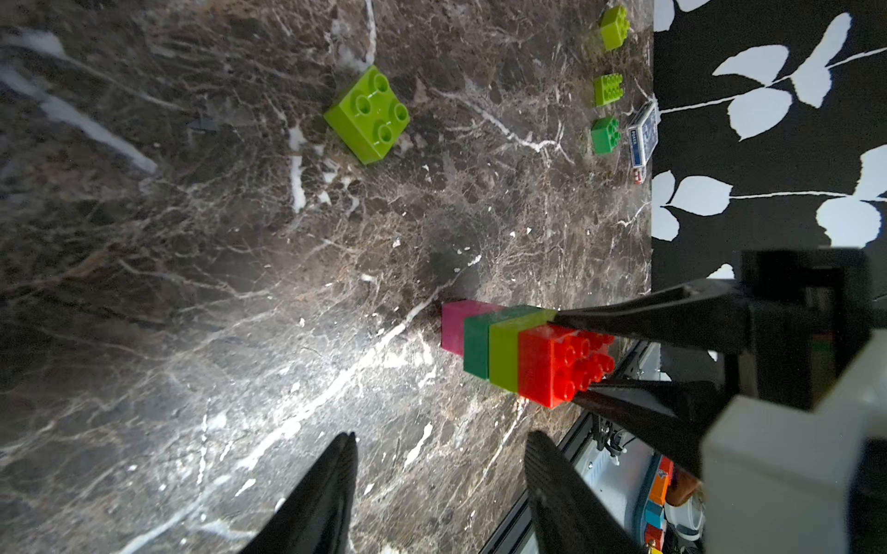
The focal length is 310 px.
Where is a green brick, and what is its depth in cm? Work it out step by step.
Pixel: (367, 116)
Edges: (345, 143), (394, 94)
Size in the image = √((394 - 345)² + (143 - 94)²) = 69 px
Real size ≈ 3.6 cm
Depth = focal length · real size / size in the image = 310 · 3.6 / 69 = 16.2 cm
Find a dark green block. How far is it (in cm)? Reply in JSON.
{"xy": [476, 362], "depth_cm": 18.5}
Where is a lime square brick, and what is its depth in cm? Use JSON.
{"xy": [614, 24], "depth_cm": 38.3}
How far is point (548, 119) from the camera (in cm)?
32.0
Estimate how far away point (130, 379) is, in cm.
11.7
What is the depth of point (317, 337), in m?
0.17
